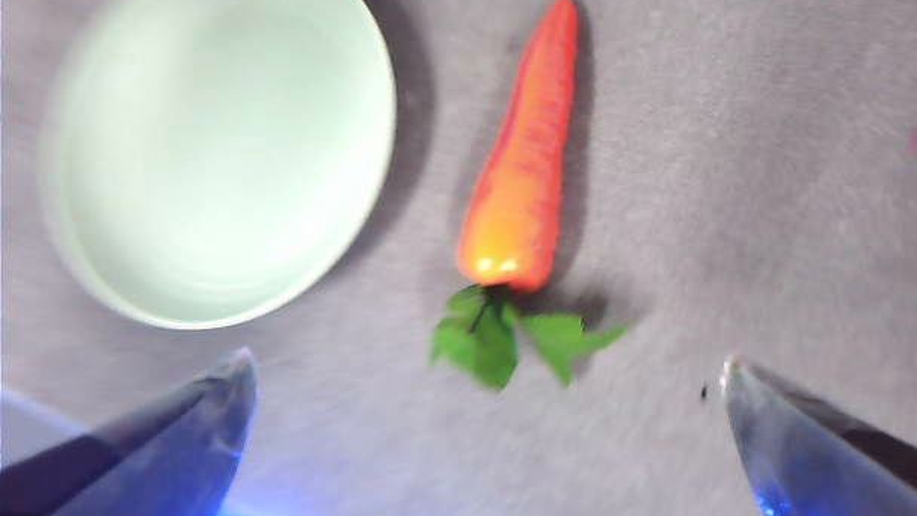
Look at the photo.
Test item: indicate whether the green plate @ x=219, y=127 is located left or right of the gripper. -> Left.
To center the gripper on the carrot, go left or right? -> Right.
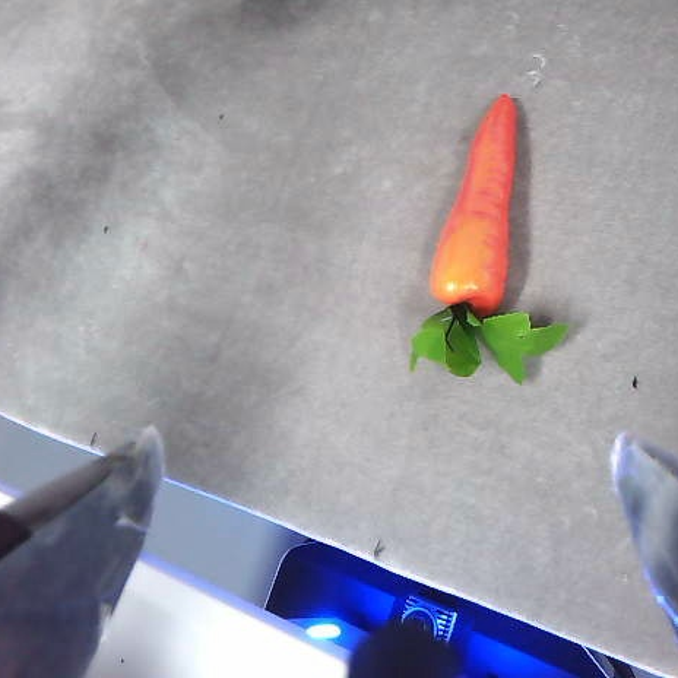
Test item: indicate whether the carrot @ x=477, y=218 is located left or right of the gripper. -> Right.
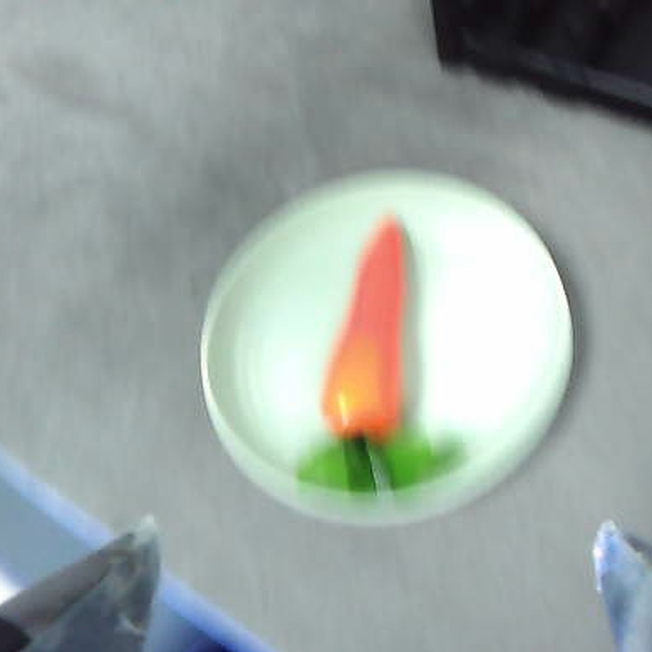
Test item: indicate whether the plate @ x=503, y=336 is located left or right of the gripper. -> Right.
